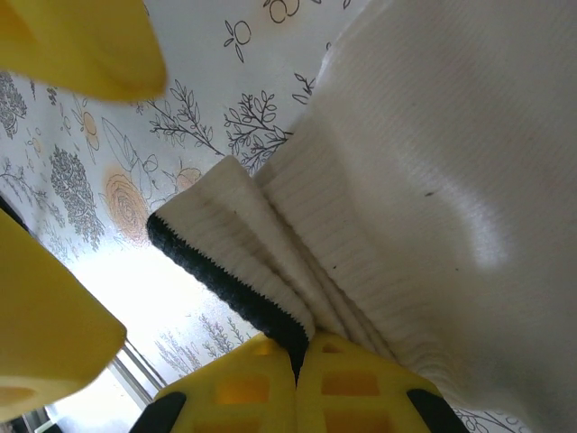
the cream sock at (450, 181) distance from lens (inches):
2.7
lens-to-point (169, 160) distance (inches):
5.2
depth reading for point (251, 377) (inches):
2.8
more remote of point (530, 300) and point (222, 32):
point (222, 32)
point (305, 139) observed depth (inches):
3.3
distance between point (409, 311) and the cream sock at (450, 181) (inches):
1.3
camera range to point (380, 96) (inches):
2.7
